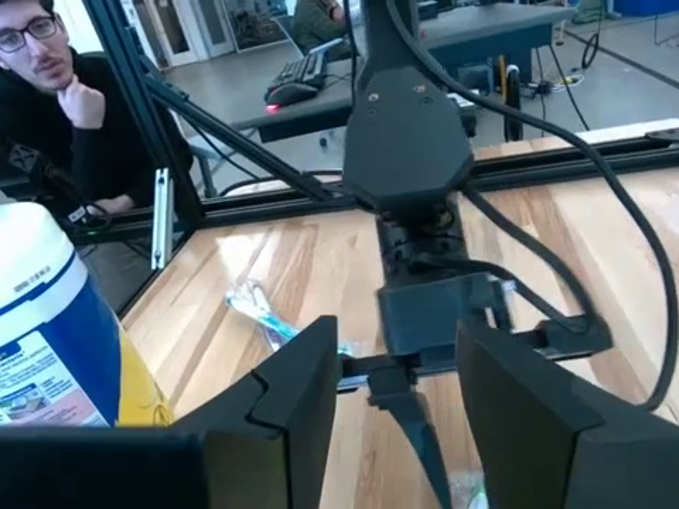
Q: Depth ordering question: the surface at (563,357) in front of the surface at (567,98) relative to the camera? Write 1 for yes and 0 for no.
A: 1
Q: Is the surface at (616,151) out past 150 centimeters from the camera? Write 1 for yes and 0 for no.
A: 0
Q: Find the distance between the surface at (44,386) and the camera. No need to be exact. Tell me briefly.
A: I'd say 27 centimeters.
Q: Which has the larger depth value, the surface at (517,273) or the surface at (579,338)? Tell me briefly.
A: The surface at (517,273) is the more distant one.
